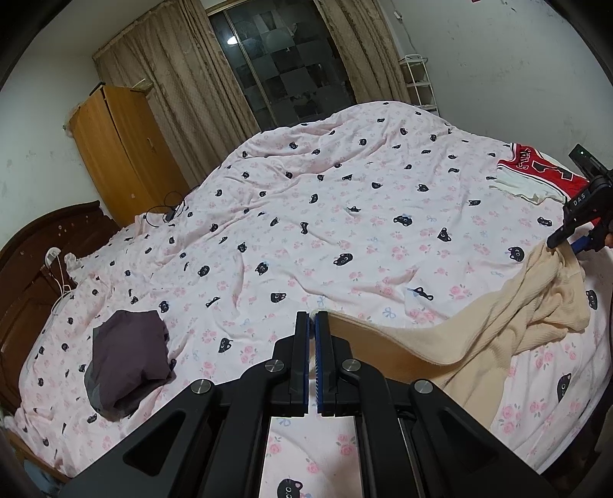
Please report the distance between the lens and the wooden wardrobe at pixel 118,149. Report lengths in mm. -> 1090 mm
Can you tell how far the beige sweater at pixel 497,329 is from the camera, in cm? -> 16.5 cm
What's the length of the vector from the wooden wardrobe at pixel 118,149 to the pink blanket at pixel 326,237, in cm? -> 164.2 cm
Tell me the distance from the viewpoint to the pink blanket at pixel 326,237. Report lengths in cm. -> 45.4 cm
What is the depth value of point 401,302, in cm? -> 26.4 cm
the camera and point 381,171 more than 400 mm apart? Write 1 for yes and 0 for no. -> 1
